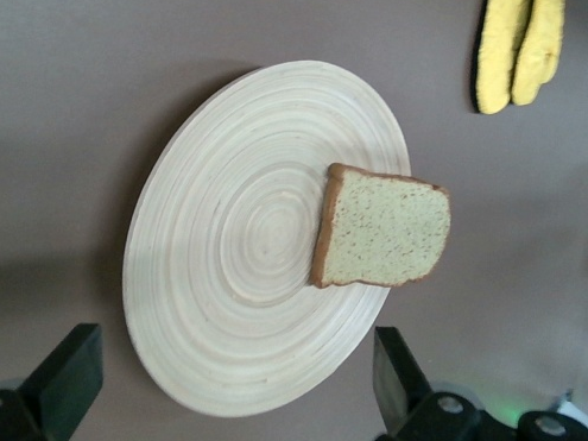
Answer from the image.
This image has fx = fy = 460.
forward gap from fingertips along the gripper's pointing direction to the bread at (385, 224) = 0.272 meters
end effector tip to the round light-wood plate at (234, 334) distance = 0.238 meters
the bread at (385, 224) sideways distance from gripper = right by 0.121 meters
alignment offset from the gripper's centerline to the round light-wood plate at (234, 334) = left by 0.019 meters and down by 0.103 meters
